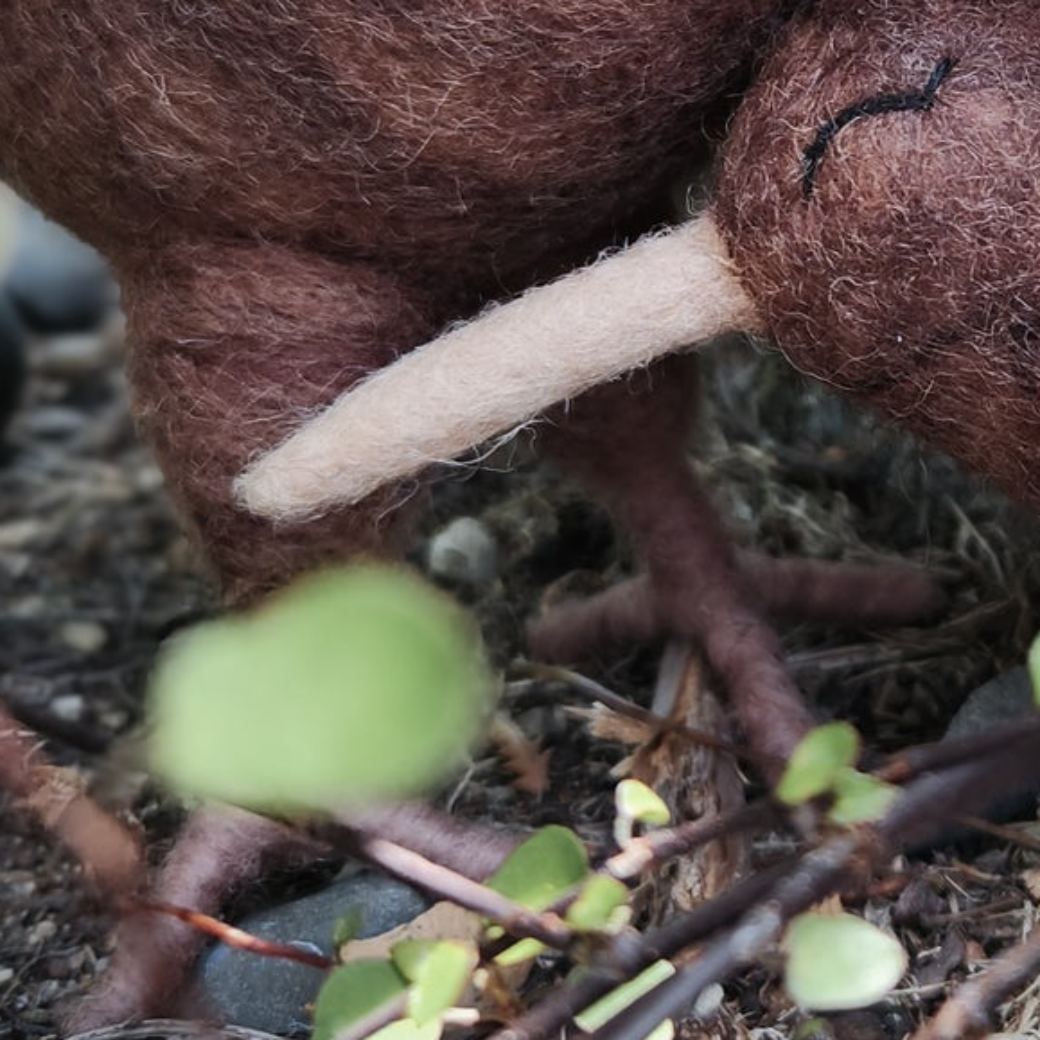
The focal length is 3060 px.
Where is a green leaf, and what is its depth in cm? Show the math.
Location: (322, 696)
Endpoints: (153, 731), (485, 658)
Apparent size = sqrt((485 - 153)^2 + (731 - 658)^2) = 340 px
True size ≈ 1.6 cm
Distance from the camera = focal length * true size / apparent size = 3060 * 1.6 / 340 = 14.4 cm
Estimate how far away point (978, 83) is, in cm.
19.0
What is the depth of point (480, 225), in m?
0.205
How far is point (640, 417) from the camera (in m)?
0.226
